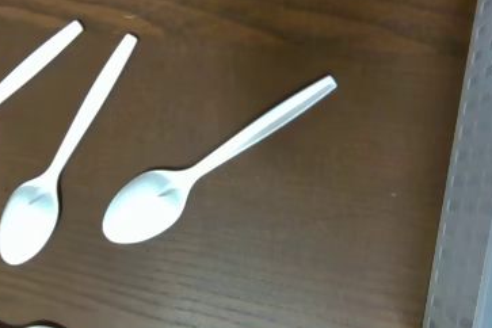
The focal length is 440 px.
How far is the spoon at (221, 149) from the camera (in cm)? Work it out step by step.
Actual size ≈ 15.2 cm
Edge pixels: (106, 236), (302, 89)
Apparent size = √((302 - 106)² + (236 - 89)²) = 245 px
Depth = focal length · actual size / apparent size = 440 · 15.2 / 245 = 27.3 cm
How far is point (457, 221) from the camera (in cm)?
23.2
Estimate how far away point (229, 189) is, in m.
0.272
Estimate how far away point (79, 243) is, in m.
0.287
